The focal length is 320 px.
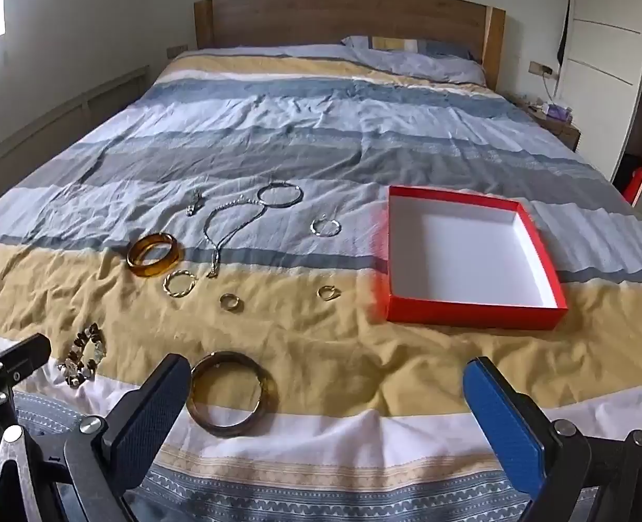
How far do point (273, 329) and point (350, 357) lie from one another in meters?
0.077

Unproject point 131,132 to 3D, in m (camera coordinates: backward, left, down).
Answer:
(-0.775, 0.559, -0.378)

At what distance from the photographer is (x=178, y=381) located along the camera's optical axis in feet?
0.307

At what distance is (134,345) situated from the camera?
0.911 feet

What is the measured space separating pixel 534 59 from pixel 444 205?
1.947 metres

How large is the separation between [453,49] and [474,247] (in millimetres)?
1621

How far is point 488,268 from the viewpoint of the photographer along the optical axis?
370 millimetres

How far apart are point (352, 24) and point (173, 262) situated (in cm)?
176.4

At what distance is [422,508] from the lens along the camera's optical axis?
6.76 inches

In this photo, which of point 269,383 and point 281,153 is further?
point 281,153

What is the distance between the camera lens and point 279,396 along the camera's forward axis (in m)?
0.254

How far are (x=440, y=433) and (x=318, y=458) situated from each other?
0.101 m

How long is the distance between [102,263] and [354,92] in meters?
0.980

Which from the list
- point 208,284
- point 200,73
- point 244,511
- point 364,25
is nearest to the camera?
point 244,511

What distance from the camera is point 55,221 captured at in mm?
446

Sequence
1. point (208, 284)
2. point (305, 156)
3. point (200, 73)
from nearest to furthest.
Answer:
point (208, 284) < point (305, 156) < point (200, 73)

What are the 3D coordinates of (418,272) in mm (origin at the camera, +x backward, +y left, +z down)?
(-367, -115, 13)

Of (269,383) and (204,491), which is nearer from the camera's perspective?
(204,491)

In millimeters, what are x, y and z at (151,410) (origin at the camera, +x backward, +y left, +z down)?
(-75, 48, 42)

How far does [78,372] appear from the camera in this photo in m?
0.255

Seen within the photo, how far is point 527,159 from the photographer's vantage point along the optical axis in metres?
0.628

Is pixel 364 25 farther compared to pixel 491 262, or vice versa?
pixel 364 25

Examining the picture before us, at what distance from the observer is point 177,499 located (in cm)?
17.4
